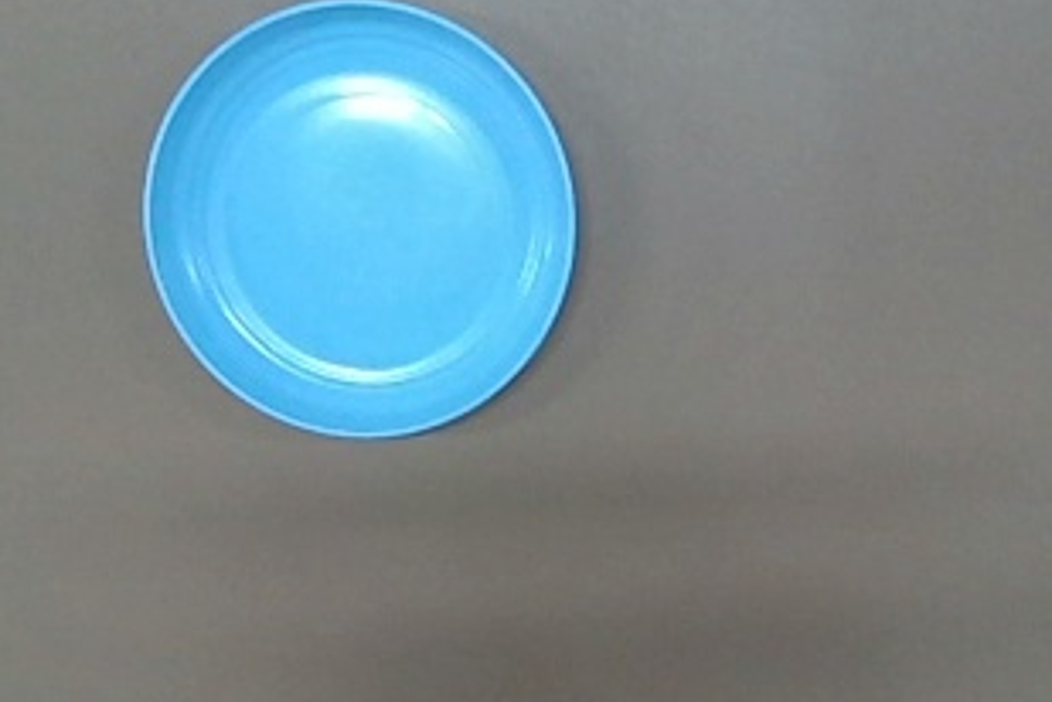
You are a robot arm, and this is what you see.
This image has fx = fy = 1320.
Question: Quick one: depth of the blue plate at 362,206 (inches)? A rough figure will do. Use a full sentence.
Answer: The range from the camera to the blue plate at 362,206 is 24 inches.

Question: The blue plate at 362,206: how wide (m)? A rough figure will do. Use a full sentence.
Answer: The blue plate at 362,206 is approximately 0.20 metres in width.

